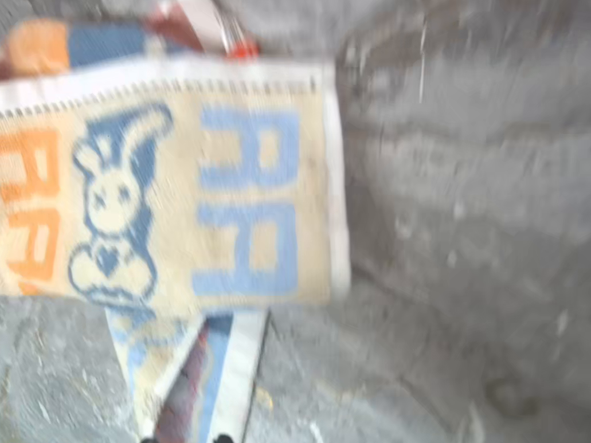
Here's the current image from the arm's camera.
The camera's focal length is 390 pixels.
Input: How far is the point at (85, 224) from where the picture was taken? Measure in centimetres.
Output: ~15 cm
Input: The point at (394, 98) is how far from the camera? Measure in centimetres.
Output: ~18 cm
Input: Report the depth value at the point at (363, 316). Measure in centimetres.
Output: ~16 cm
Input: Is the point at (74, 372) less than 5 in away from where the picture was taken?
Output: No
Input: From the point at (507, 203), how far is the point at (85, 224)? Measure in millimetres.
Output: ~162 mm
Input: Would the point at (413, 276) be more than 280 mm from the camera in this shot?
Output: No
